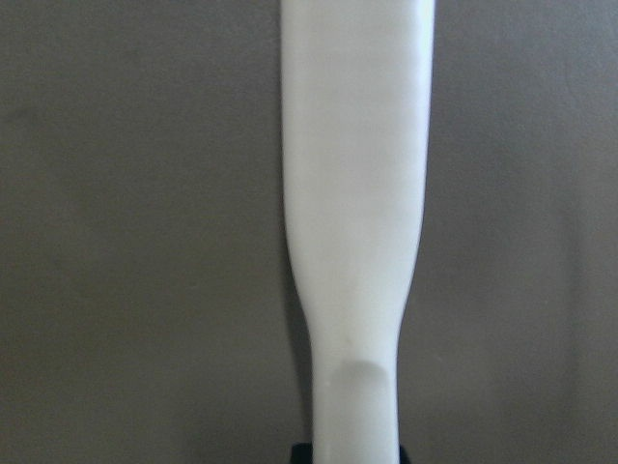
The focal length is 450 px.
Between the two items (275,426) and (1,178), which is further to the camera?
(275,426)

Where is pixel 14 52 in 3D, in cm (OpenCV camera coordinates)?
(-10.9, -6.5, 16.3)

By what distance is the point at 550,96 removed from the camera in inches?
7.21

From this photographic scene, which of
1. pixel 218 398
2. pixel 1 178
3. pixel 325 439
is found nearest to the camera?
pixel 325 439

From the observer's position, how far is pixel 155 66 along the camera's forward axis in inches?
6.63

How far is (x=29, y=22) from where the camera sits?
0.16m

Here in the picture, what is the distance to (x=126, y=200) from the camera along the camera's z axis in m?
0.18

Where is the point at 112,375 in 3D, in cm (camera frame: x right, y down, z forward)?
(-8.3, 6.1, 18.7)

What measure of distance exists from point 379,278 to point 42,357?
0.464 ft

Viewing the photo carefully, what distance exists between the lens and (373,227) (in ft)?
0.51

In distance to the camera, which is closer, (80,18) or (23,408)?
(80,18)

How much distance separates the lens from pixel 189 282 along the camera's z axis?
183 millimetres

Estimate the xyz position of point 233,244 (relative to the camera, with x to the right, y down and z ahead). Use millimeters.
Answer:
(-31, 6, 182)

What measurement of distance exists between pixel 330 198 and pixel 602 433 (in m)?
0.18

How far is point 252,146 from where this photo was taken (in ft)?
0.58

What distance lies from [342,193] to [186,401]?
113 millimetres

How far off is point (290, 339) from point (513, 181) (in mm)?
116

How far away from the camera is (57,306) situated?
0.18m

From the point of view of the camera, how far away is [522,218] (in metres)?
0.19

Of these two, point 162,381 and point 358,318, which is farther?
point 162,381

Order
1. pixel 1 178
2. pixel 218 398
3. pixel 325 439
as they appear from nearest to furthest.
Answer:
1. pixel 325 439
2. pixel 1 178
3. pixel 218 398

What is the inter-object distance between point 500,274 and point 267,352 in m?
0.11
